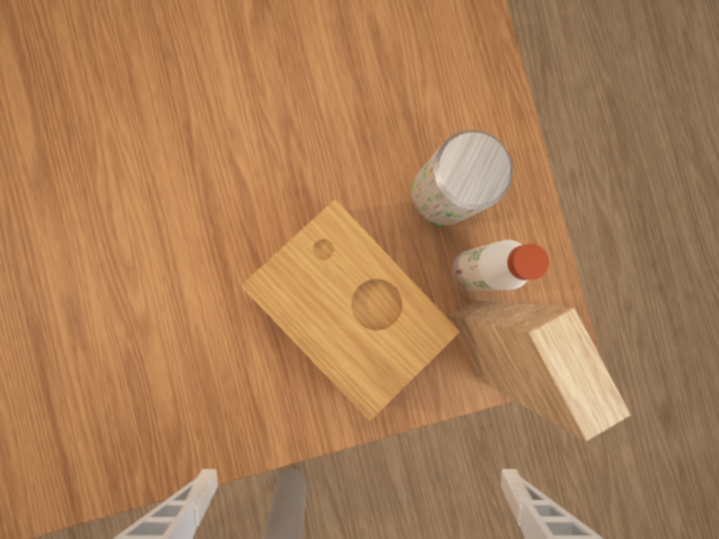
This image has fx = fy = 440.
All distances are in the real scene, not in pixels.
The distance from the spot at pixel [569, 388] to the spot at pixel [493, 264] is 0.127 m.
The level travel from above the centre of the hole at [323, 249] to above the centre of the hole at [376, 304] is 0.073 m.
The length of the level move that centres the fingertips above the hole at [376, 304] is 0.065 m.
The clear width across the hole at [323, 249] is 0.020 m.
